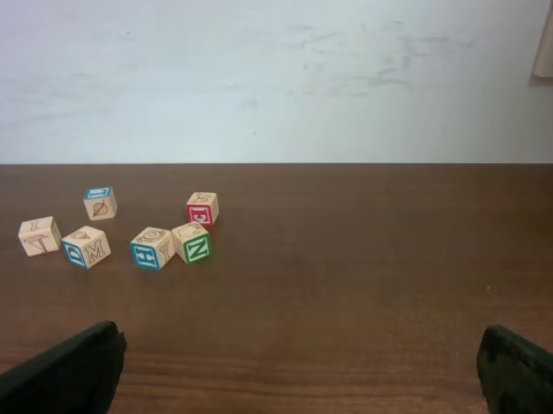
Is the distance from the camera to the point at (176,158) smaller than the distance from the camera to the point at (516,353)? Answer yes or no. no
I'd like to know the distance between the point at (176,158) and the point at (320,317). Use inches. 16.4
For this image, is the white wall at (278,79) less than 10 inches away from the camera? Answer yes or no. no
